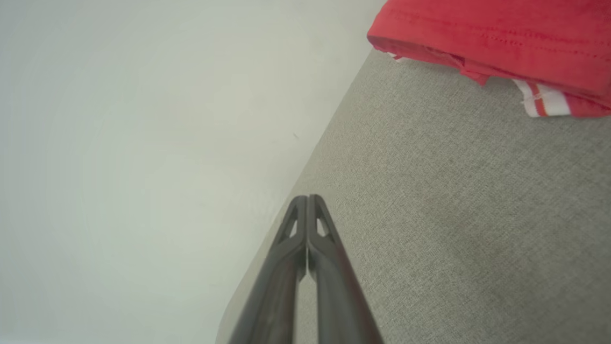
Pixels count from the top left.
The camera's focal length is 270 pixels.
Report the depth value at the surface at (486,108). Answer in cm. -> 18.8 cm
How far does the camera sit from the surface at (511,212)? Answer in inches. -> 5.7 in
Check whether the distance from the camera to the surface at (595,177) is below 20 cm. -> yep
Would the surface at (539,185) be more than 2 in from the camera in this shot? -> yep
